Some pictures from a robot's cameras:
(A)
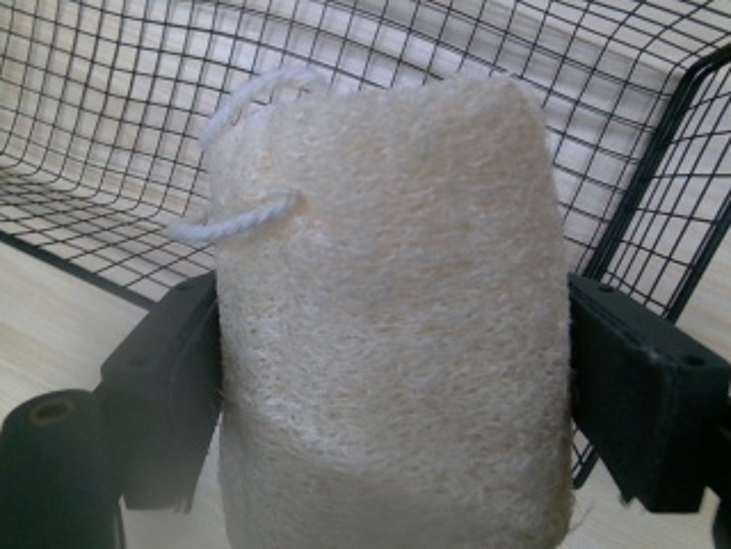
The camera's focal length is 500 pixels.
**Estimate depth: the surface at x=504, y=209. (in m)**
0.072

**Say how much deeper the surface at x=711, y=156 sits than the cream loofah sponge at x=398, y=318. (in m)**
0.126

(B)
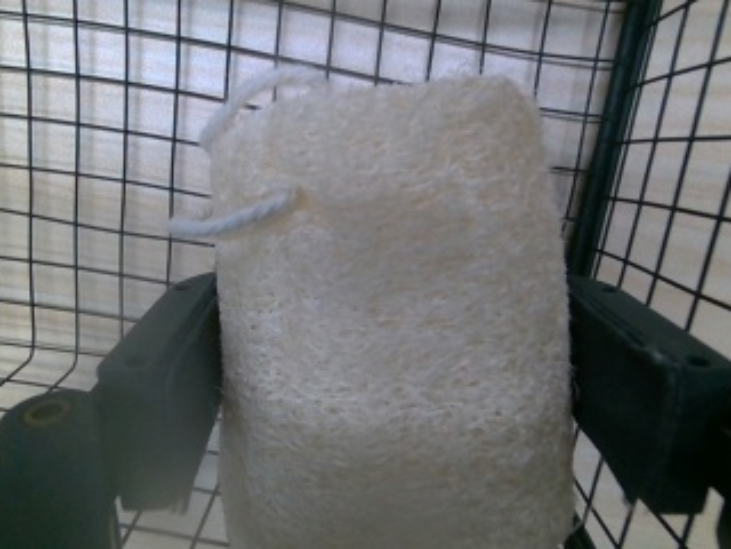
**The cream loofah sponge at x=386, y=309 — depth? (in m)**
0.071

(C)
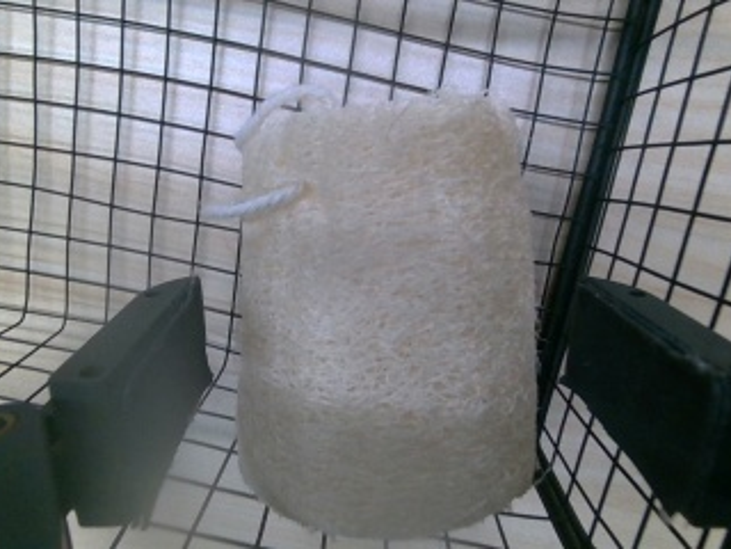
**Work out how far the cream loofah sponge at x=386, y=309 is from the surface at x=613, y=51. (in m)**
0.102

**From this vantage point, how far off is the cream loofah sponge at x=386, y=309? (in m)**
0.086

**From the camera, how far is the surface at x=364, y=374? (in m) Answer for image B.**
0.072

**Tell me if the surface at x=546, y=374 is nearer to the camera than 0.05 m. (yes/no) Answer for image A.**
no

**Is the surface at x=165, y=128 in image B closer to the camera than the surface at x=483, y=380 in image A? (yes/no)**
no

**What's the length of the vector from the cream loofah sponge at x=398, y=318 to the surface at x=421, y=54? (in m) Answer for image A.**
0.176

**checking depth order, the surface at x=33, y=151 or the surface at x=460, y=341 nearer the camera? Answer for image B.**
surface at x=460, y=341

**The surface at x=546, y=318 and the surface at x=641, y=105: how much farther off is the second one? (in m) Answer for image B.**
0.050

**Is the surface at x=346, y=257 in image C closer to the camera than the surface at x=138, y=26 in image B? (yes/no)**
yes

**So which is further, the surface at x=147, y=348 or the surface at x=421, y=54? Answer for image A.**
surface at x=421, y=54

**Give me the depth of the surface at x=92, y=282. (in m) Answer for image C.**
0.153

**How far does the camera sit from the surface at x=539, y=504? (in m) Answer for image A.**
0.078

